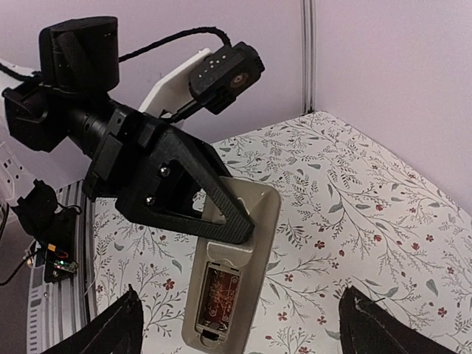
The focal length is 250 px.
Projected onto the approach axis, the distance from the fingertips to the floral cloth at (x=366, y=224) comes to 26.2 cm.
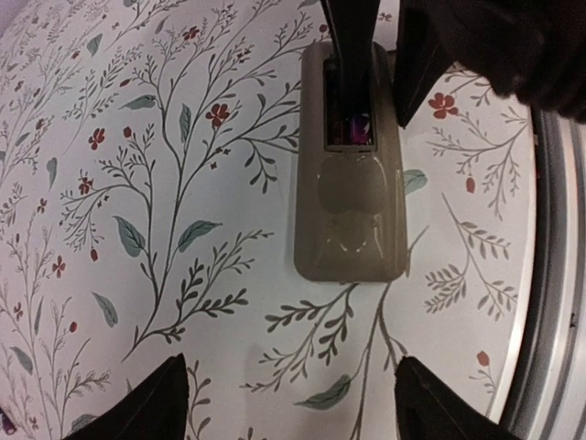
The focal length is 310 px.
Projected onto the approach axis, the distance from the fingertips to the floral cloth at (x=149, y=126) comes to 12.7 cm.
